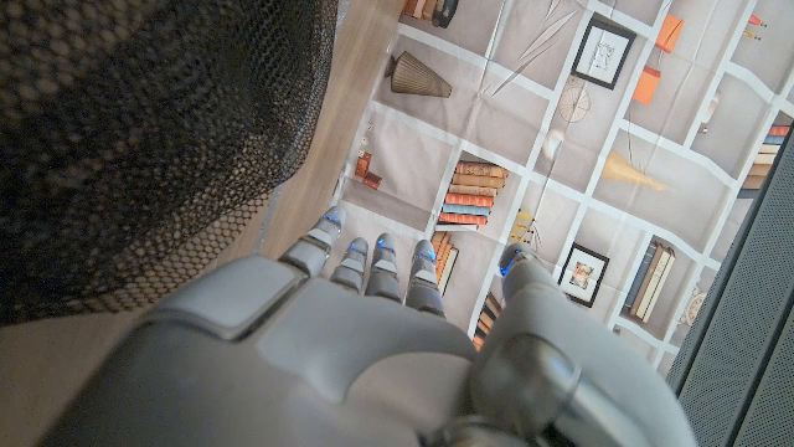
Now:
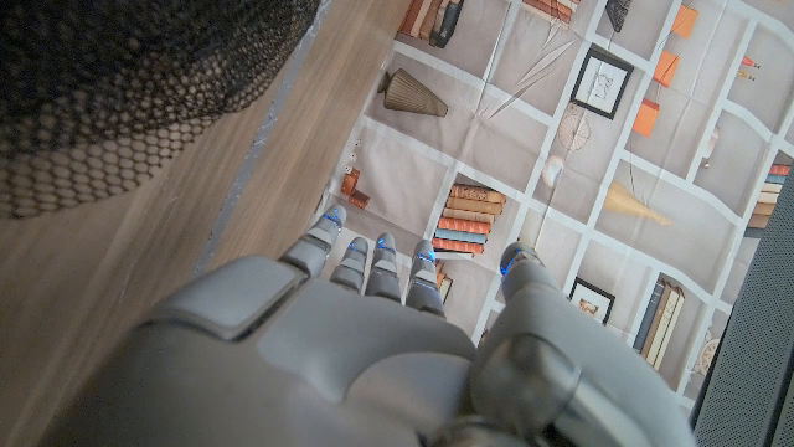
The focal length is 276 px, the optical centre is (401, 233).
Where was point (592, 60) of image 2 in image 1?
[594, 30]
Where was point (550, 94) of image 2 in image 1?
[551, 68]
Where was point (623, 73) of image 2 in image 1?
[625, 42]
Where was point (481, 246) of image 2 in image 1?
[485, 218]
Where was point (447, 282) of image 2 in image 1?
[454, 252]
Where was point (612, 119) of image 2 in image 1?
[612, 89]
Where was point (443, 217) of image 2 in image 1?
[449, 193]
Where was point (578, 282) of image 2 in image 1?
[575, 247]
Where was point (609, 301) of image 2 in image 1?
[604, 263]
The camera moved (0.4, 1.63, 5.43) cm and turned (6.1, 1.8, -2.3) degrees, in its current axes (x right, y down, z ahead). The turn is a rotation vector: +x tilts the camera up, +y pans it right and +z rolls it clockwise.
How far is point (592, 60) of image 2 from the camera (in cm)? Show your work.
Same point in image 1: (594, 30)
Lens distortion: small, but non-square pixels can throw off triangulation
Depth by eye ≈ 54.2 cm
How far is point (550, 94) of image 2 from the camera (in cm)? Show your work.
Same point in image 1: (551, 68)
Lens distortion: small, but non-square pixels can throw off triangulation
Depth by eye ≈ 53.7 cm
